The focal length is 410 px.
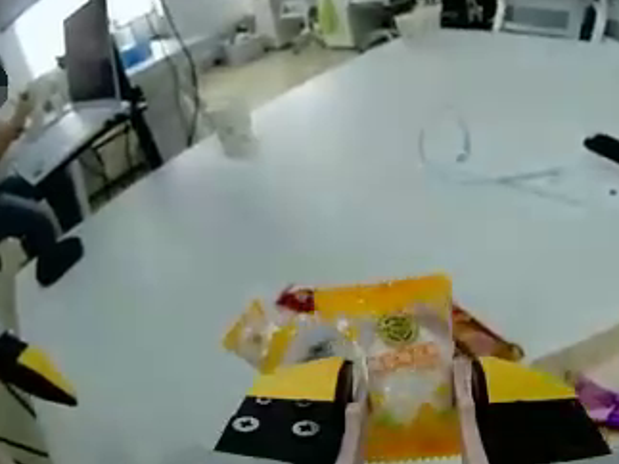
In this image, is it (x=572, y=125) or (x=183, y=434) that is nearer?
(x=183, y=434)

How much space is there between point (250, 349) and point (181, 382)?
0.08 m

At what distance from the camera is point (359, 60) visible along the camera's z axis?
3.031ft

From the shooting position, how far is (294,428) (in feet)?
0.25

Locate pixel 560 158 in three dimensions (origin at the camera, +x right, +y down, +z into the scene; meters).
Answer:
(0.306, -0.086, 0.425)

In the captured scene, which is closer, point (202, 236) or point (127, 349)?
point (127, 349)

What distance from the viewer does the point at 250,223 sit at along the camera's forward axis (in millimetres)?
509

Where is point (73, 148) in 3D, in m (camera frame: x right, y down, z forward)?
(-0.473, -0.137, 0.691)

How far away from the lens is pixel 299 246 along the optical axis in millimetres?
448

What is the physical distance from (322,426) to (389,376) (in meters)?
0.06

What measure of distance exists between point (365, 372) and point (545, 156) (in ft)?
1.42

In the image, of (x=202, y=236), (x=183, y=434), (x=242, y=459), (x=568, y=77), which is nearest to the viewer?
(x=242, y=459)

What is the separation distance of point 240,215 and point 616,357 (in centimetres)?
44.5

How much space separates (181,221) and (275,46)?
4.51 m

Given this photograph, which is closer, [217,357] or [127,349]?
[217,357]

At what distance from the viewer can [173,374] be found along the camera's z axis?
0.36 metres

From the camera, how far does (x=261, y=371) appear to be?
33.0cm

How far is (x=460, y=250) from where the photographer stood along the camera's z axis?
37.0 centimetres

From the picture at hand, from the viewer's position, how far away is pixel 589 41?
136.7 centimetres

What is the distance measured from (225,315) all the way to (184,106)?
6.786 ft

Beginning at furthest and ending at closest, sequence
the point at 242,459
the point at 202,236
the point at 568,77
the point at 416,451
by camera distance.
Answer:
the point at 568,77 → the point at 202,236 → the point at 416,451 → the point at 242,459

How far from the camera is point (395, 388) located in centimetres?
12.8

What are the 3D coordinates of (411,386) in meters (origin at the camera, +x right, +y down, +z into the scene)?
(0.031, 0.053, 0.127)
